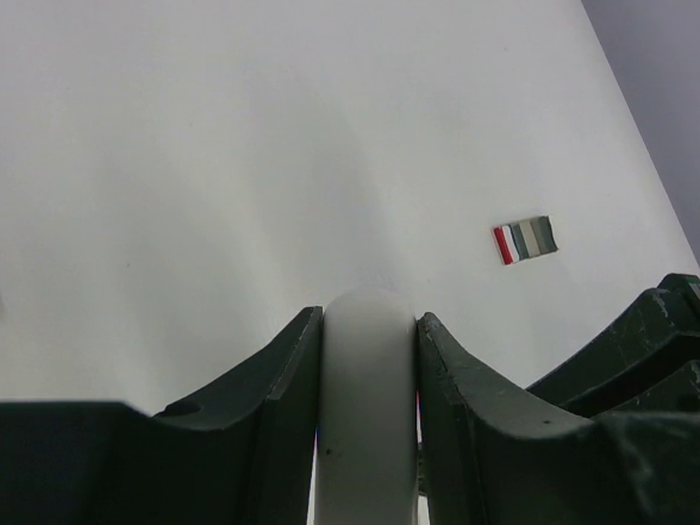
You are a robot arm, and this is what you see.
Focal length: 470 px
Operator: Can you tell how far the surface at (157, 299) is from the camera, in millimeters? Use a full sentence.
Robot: Relative to the camera, the surface at (157, 299) sits at a depth of 307 mm.
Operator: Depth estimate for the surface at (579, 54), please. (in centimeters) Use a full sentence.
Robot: From the viewpoint of this photo, the surface at (579, 54) is 59.4 cm away.
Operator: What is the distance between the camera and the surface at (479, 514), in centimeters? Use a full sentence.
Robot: Relative to the camera, the surface at (479, 514) sits at a depth of 6.5 cm.
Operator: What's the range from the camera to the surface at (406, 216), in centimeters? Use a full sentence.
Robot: The camera is separated from the surface at (406, 216) by 40.9 cm.
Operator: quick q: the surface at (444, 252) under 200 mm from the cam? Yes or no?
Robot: No.
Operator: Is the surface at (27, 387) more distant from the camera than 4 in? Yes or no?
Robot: Yes.
